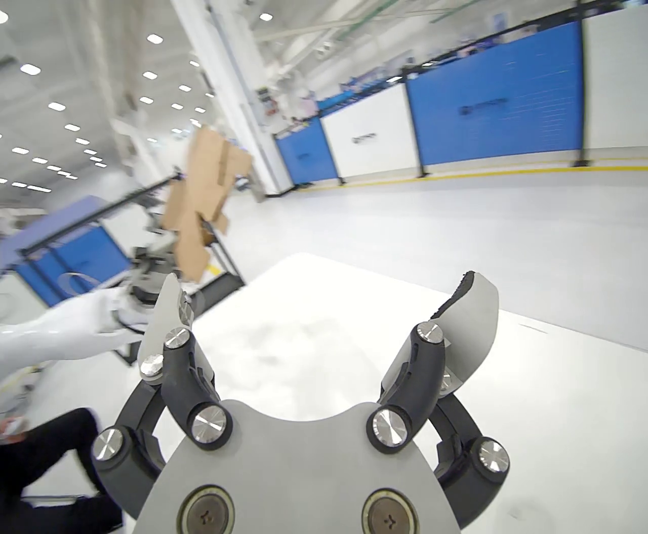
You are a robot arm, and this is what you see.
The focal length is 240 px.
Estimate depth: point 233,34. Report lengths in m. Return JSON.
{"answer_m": 2.628}

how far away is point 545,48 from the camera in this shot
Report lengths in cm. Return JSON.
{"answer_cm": 145.0}

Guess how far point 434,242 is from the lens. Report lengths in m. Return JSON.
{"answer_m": 1.551}

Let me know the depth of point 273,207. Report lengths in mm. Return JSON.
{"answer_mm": 3665}

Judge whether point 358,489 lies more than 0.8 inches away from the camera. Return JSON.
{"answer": true}

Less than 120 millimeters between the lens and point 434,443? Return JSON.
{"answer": false}

